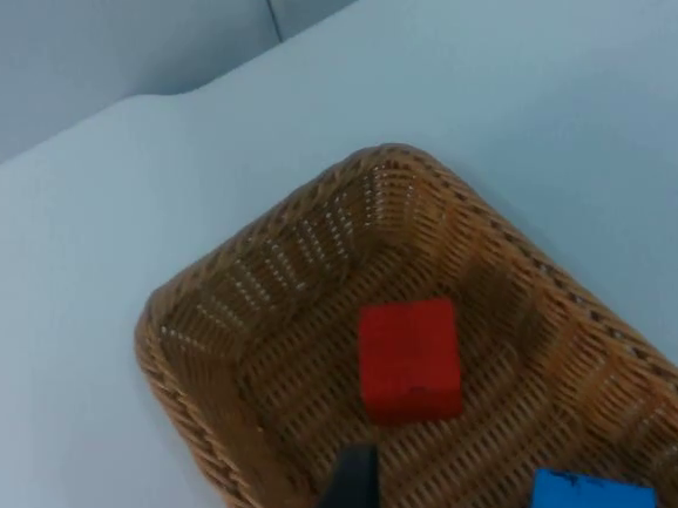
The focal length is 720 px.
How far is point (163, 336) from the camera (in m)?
0.378
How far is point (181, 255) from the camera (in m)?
0.477
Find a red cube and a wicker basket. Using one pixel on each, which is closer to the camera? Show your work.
Red cube: pixel (411, 381), depth: about 34.6 cm
Wicker basket: pixel (246, 346), depth: about 42.0 cm
Compare the depths: 34.6 < 42.0
Answer: red cube
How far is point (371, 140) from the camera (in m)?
0.498
